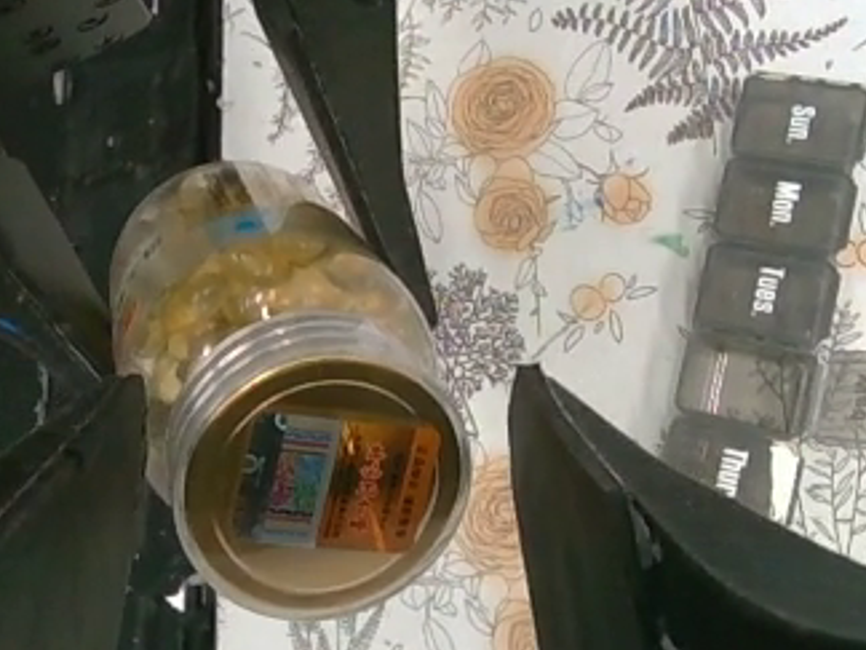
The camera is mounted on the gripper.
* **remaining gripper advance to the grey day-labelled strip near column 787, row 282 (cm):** 12.2
